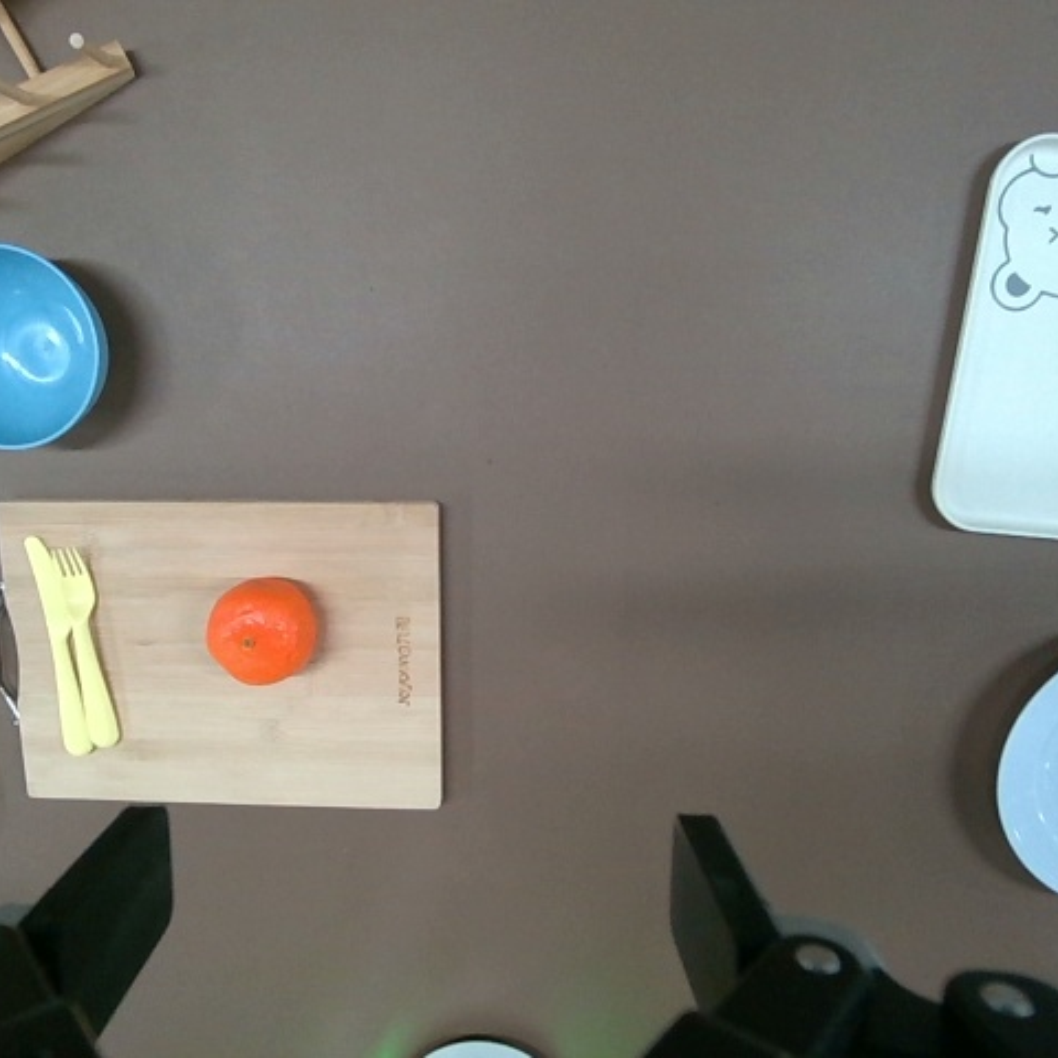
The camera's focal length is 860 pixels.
1. Where along the depth axis is the orange at (261,629), counting from the camera?
Approx. 58.2 cm.
2. In this image, is the orange at (261,629) narrower than 20 cm?
Yes.
